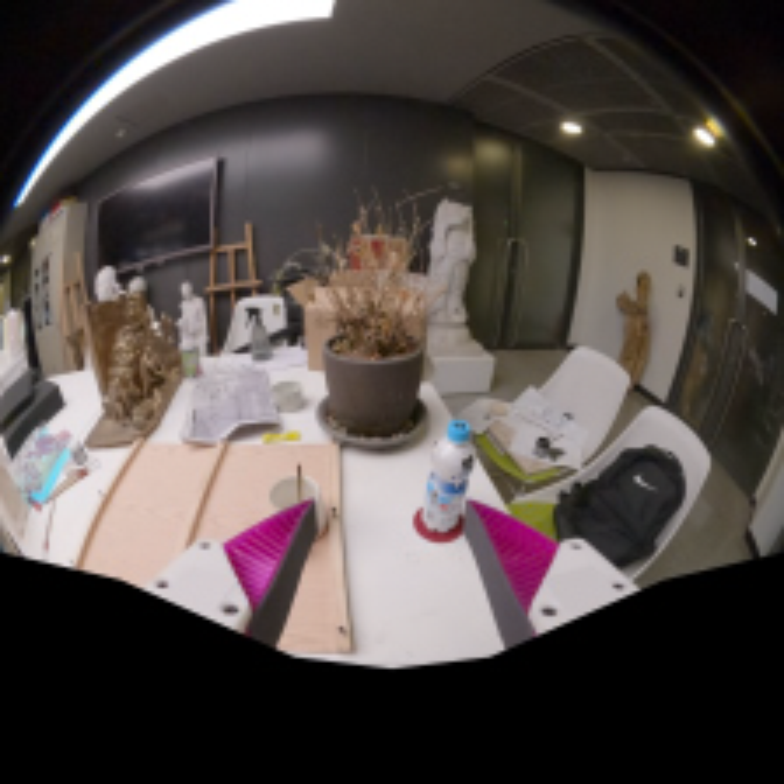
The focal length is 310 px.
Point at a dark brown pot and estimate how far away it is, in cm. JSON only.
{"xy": [365, 397], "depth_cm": 62.6}
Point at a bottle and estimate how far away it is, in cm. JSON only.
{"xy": [453, 456], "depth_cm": 40.9}
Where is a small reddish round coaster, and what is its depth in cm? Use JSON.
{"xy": [421, 526], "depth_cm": 48.6}
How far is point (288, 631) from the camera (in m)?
0.293
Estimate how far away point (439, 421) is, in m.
0.783
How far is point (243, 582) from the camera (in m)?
0.075
